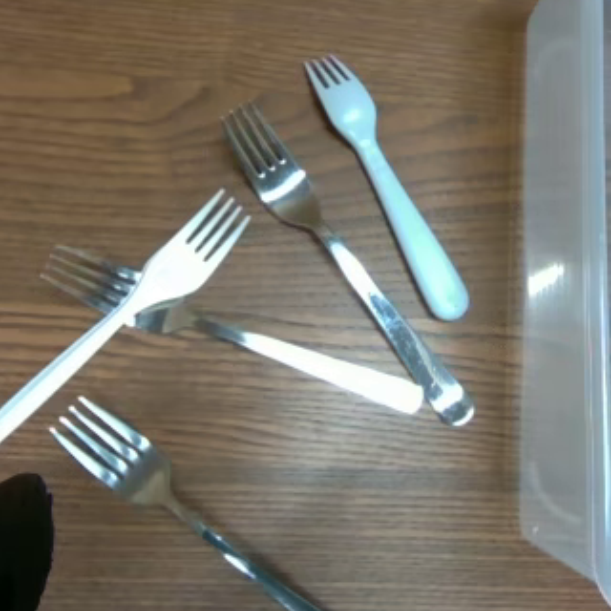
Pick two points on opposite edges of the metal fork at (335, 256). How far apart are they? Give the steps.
Real span ≈ 19.9 cm
Opposite edges: (229, 113), (460, 424)
Span in the image = √((460 − 229)² + (424 − 113)²) = 387 px
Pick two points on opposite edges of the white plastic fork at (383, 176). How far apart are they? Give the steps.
Real span ≈ 15.8 cm
Opposite edges: (324, 58), (455, 319)
Span in the image = √((455 − 324)² + (319 − 58)²) = 292 px
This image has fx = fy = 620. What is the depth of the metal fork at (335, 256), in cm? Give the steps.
Distance from the camera = focal length × real span / span in the image = 620 × 19.9 / 387 = 31.9 cm
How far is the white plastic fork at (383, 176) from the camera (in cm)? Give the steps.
Distance from the camera = focal length × real span / span in the image = 620 × 15.8 / 292 = 33.5 cm
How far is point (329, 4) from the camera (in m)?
0.35
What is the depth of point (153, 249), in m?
0.30
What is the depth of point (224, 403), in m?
0.29
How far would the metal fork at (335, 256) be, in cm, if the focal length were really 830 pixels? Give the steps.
Distance from the camera = focal length × real span / span in the image = 830 × 19.9 / 387 = 42.7 cm
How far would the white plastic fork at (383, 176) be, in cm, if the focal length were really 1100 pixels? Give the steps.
Distance from the camera = focal length × real span / span in the image = 1100 × 15.8 / 292 = 59.5 cm
